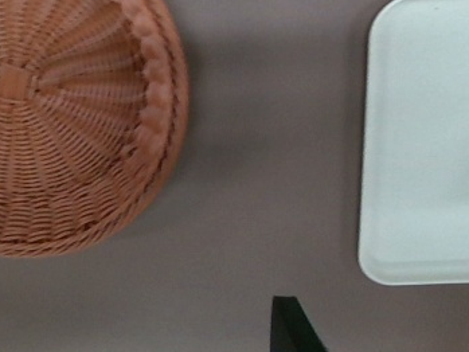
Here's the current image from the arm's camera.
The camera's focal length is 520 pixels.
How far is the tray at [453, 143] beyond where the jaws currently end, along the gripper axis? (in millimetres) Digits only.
285
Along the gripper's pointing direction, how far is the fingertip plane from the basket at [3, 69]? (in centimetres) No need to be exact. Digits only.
29
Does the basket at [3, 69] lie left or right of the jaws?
left
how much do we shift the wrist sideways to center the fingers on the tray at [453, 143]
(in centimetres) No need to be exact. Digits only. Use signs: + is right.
+27
